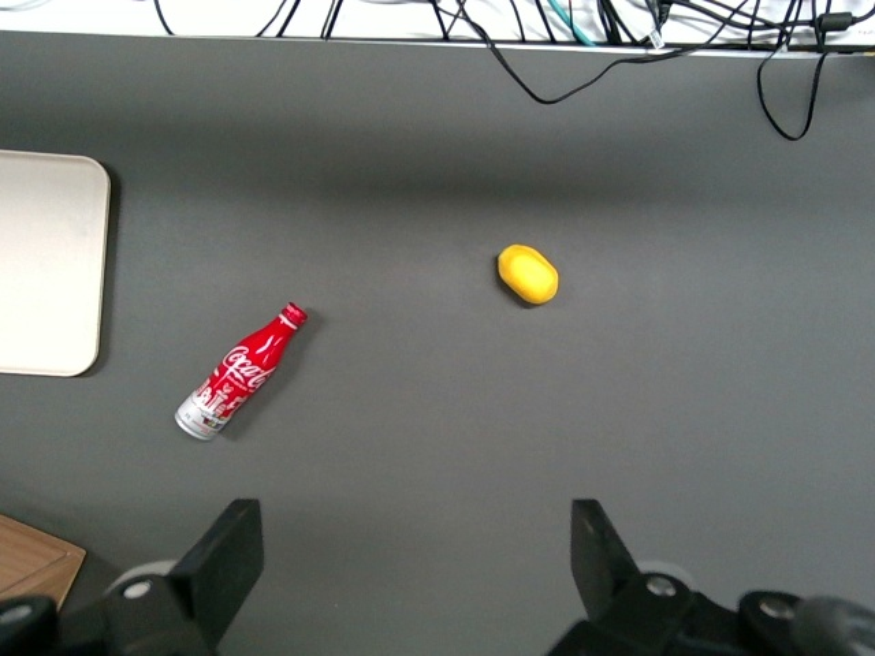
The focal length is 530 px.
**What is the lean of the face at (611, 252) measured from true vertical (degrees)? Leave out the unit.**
90

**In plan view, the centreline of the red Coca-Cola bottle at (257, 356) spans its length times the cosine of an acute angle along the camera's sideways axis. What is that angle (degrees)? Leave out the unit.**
48

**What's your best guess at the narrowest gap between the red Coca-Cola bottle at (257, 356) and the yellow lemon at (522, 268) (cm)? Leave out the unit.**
24

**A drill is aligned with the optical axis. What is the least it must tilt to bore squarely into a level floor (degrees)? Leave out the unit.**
2

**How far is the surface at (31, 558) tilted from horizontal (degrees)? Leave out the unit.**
88

